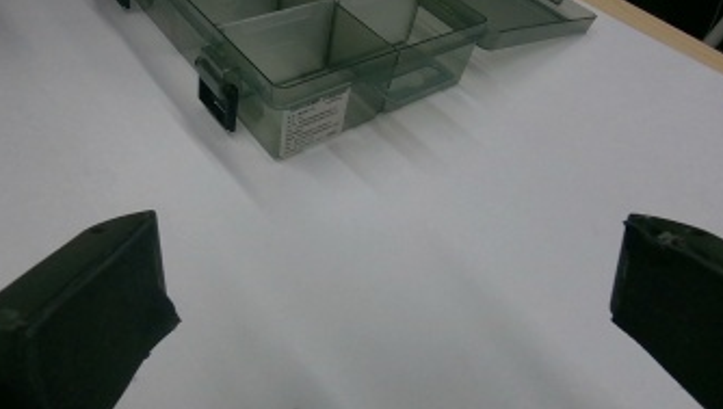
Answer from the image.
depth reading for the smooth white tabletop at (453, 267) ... 0.192 m
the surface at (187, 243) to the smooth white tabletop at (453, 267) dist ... 0.105 m
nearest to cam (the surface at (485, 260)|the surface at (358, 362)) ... The surface at (358, 362)
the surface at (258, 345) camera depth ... 0.158 m
